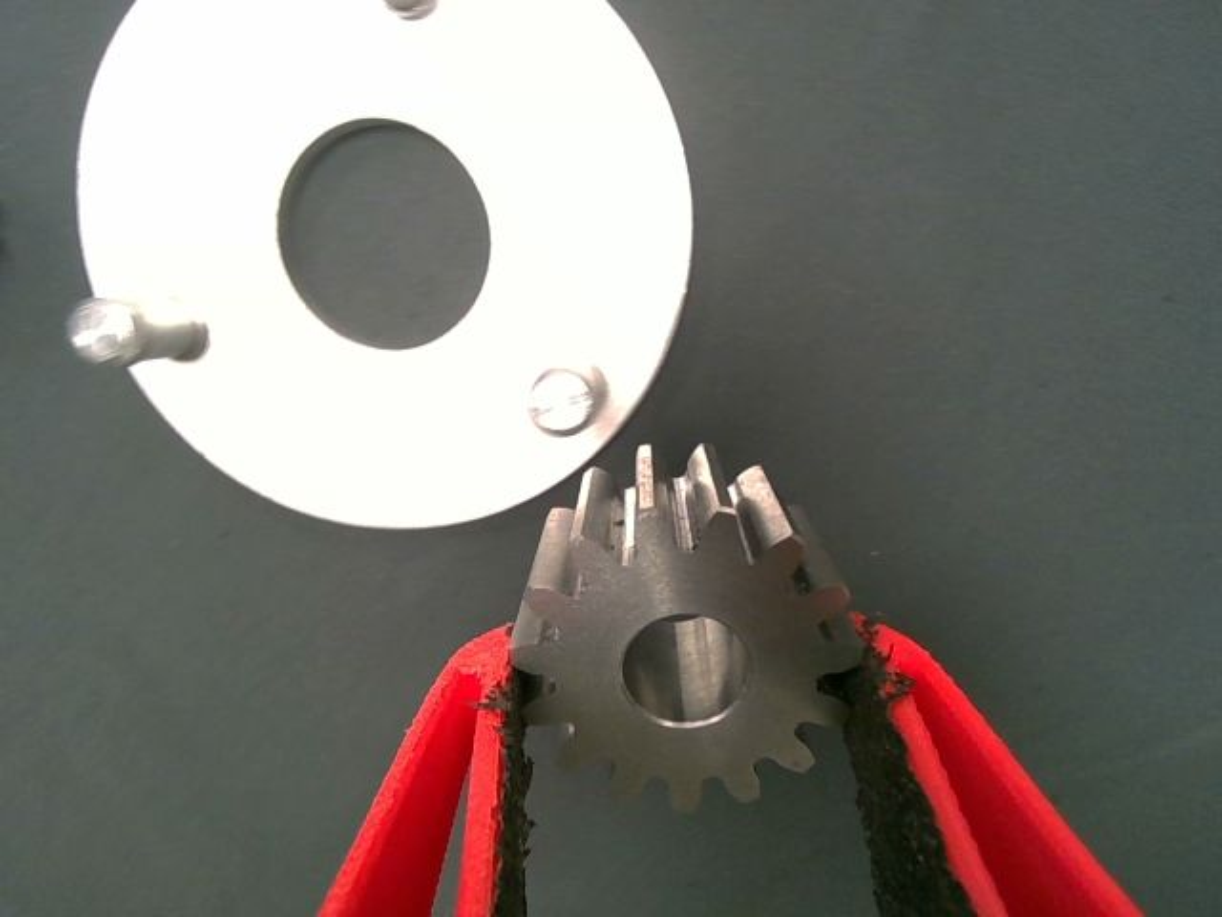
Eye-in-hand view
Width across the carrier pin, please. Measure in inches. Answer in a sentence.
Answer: From the image, the width of the carrier pin is estimated at 0.5 inches.
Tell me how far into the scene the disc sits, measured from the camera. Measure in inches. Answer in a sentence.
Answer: The camera sees the disc at a depth of 6.7 inches.
